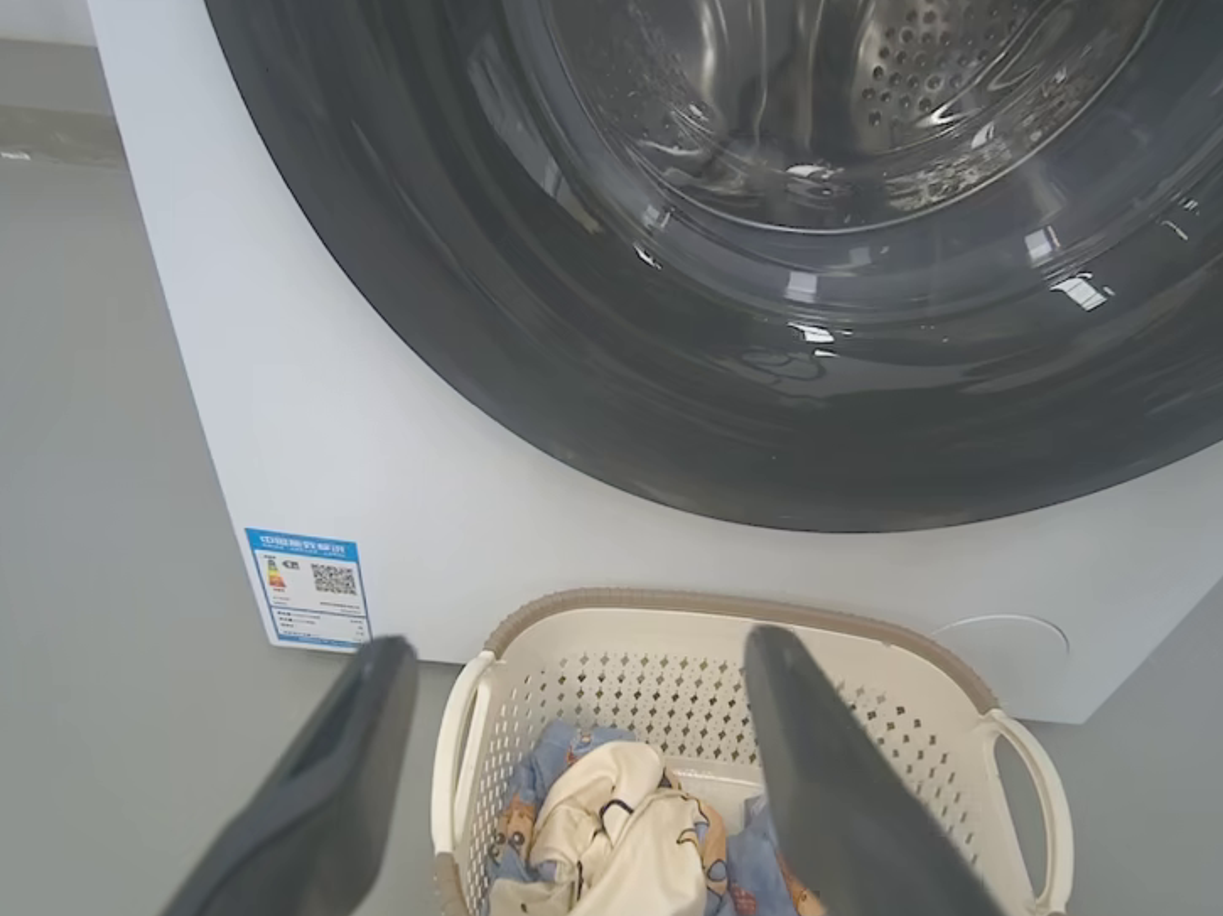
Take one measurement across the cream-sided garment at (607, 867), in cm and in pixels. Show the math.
True span ≈ 9.0 cm
Edge pixels: (529, 859), (703, 878)
Span in the image = √((703 - 529)² + (878 - 859)²) = 175 px
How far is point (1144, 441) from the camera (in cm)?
36.3
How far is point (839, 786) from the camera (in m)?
0.08
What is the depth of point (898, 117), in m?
0.37
